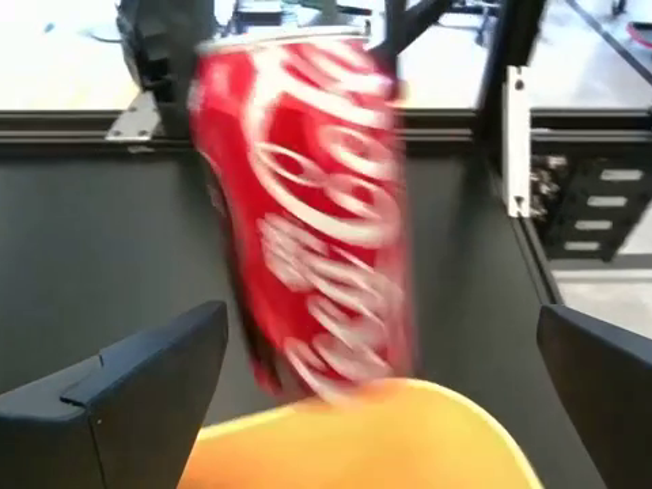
The axial distance from the jaws to the orange bin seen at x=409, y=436 is 7.5 cm.
The axial distance from the jaws to the red can is 4.0 cm.
Looking through the wrist camera, the vertical separation between the gripper's forward line and the orange bin is 10.5 cm down.
